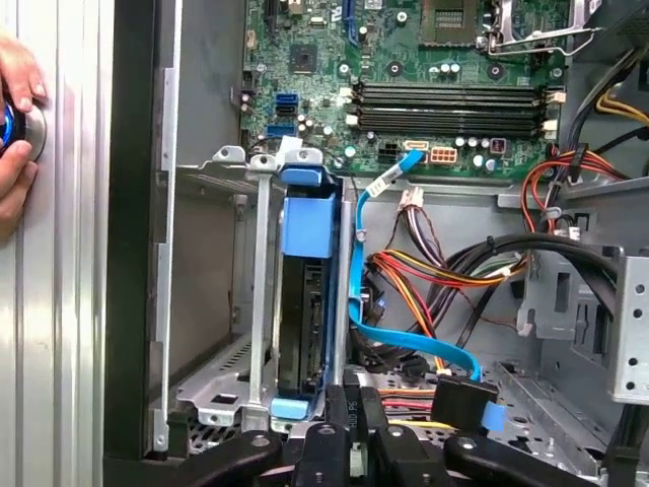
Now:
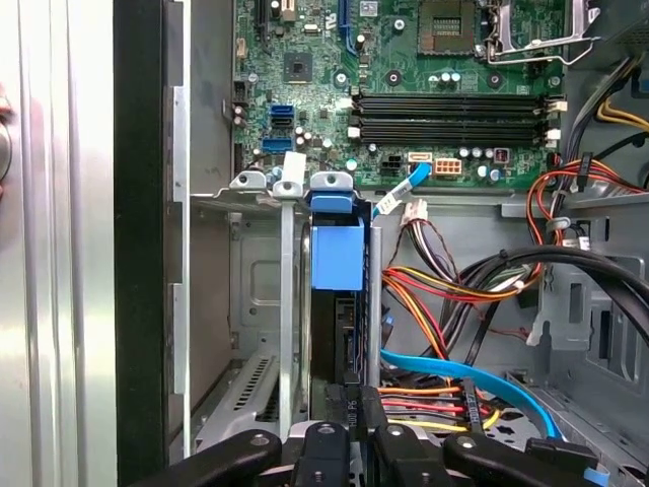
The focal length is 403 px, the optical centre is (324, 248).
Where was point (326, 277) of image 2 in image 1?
[295, 245]
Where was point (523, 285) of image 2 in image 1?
[510, 273]
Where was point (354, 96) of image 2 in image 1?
[354, 86]
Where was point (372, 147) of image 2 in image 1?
[370, 135]
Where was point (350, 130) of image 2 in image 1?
[348, 117]
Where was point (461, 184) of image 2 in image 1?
[458, 173]
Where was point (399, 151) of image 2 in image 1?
[397, 140]
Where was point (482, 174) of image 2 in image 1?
[478, 163]
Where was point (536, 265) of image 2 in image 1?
[526, 254]
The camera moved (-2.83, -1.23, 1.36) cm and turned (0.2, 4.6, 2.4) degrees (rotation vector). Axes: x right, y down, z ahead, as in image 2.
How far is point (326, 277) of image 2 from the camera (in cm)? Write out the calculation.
In image 1: (295, 245)
Lens distortion: small
With the camera's turn undone = (295, 245) rotated by (-0.2, -4.6, -2.4) degrees = (262, 248)
Parallax in x = 262 − 326 = -64 px
Pixels from centre = 262 − 324 = -62 px
Depth = (focal length × move right − pixels from centre × move ahead) / parallax = (403 × (-2.83) − (-62) × 1.36) / (-64) = (-1140.49 − (-84.32)) / (-64) = -1056.17 / (-64) = 16.5 cm
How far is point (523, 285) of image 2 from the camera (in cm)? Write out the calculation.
In image 1: (510, 273)
Lens distortion: small
With the camera's turn undone = (510, 273) rotated by (-0.2, -4.6, -2.4) degrees = (473, 267)
Parallax in x = 473 − 523 = -50 px
Pixels from centre = 473 − 324 = 149 px
Depth = (focal length × move right − pixels from centre × move ahead) / parallax = (403 × (-2.83) − 149 × 1.36) / (-50) = (-1140.49 − 202.64) / (-50) = -1343.13 / (-50) = 26.9 cm
